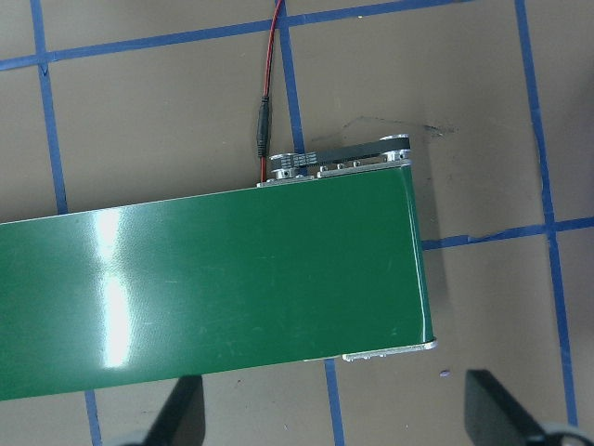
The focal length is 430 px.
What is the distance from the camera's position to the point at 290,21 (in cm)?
42.6

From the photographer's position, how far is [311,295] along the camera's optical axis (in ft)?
1.199

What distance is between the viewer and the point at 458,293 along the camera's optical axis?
0.431 metres

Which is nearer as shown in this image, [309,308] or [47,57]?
[309,308]

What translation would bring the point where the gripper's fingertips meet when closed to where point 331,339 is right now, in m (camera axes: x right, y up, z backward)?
(0.014, -0.041, -0.205)

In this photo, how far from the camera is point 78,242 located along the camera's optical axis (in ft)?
1.202

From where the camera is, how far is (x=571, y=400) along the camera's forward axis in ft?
1.422

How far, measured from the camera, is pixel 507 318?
432 mm

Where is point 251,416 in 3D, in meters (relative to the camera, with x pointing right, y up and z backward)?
(-0.051, -0.199, -0.434)

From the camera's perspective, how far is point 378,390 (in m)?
0.433

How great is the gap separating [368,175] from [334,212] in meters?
0.042

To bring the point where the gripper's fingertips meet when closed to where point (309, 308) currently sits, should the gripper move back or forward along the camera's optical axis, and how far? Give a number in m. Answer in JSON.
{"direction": "forward", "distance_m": 0.206}

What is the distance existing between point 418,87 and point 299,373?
0.310 meters

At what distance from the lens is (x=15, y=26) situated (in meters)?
0.427

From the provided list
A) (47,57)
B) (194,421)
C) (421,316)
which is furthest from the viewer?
(47,57)

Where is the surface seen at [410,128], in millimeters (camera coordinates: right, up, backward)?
(108, 91, -428)

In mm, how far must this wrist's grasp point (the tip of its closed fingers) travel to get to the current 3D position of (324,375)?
290

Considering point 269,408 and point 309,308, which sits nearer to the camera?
point 309,308

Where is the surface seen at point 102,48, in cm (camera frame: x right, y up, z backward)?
(-20.0, 17.1, -42.7)

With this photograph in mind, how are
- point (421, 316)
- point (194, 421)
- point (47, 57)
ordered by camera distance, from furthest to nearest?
point (47, 57) → point (421, 316) → point (194, 421)

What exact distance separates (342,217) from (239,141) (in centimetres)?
13.9

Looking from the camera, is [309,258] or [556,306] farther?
[556,306]

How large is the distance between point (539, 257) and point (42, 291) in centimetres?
46.7

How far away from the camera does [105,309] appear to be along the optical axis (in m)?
0.367

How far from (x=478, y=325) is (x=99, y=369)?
0.358 metres

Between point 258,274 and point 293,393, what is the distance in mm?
148

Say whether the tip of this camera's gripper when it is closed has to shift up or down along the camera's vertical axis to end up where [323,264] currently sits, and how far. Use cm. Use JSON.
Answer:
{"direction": "up", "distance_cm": 2.2}
